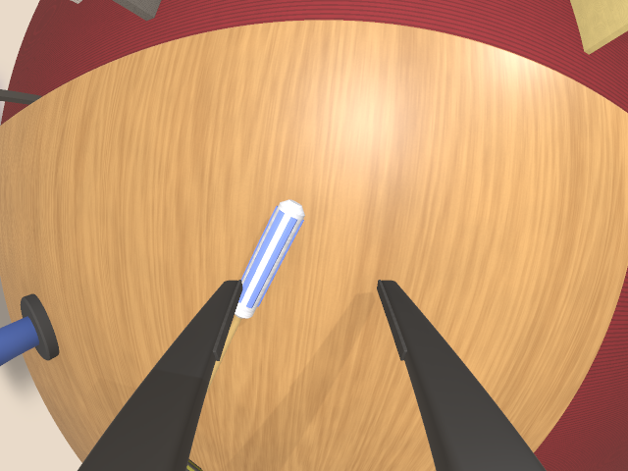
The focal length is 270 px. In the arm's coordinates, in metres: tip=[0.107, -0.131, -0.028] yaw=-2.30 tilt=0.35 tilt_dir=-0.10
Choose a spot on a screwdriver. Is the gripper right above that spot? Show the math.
Screwdriver: pixel (265, 264)
Going straight down, the gripper lands at: (316, 275)
Offset right in the picture ~ -0.020 m
Offset up in the picture ~ 0.008 m
Picture right, in the arm's axes = (cos(yaw), sin(yaw)) = (cos(-2.30), sin(-2.30)) = (-0.666, -0.746)
Picture up, in the arm's axes = (-sin(yaw), cos(yaw)) = (0.746, -0.666)
Move = offset right * picture right + offset up * picture up = -0.020 * (-0.666, -0.746) + 0.008 * (0.746, -0.666) = (0.019, 0.010) m
New position = tip + move = (0.107, -0.131) + (0.019, 0.010) = (0.126, -0.121) m
Distance to move = sqrt(0.019**2 + 0.010**2) = 0.021 m
Lined up (within 0.02 m)? 0.021 >= 0.02, so no
